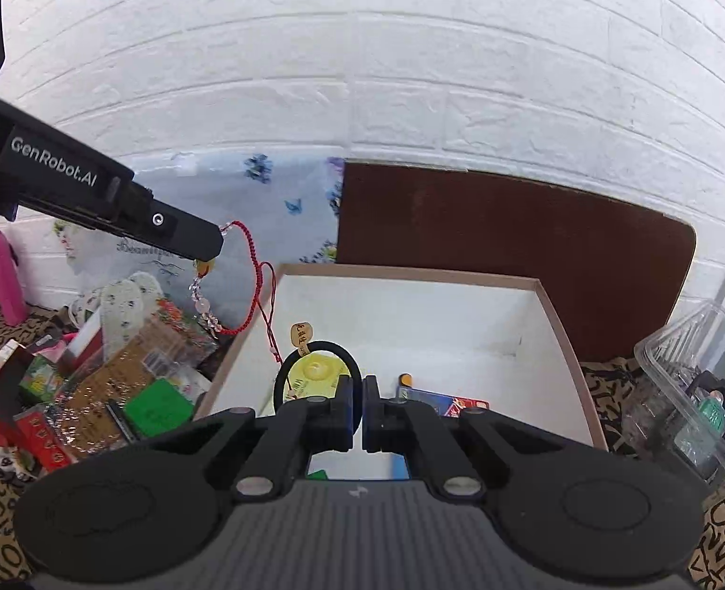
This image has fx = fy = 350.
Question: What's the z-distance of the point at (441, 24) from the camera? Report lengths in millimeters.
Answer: Around 268 millimetres.

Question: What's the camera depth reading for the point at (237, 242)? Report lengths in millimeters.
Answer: Around 368 millimetres.

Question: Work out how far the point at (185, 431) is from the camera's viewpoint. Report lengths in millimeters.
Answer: Around 72 millimetres.

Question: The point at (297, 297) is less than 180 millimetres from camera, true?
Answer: No.

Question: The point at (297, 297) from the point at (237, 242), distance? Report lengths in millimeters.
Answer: Around 94 millimetres.

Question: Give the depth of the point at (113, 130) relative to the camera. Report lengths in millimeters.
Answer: Around 350 millimetres.

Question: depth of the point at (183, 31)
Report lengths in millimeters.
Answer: Around 293 millimetres.

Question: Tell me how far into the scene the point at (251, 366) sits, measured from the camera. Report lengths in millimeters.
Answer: Around 326 millimetres.

